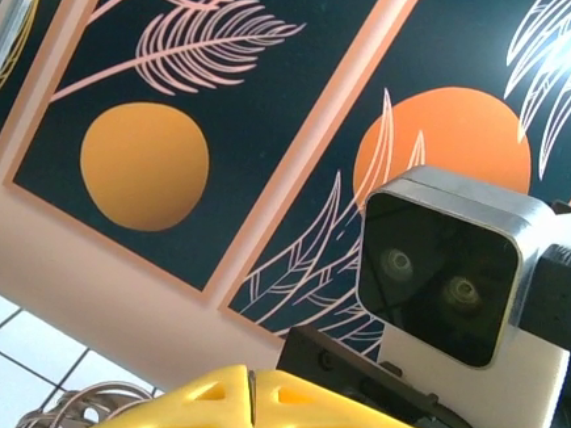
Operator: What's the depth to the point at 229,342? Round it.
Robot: 74 cm
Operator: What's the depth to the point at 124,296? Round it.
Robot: 73 cm
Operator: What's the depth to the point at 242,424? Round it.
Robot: 7 cm
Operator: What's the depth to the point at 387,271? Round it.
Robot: 15 cm
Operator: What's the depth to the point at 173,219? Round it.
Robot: 71 cm
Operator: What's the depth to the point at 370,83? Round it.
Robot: 67 cm
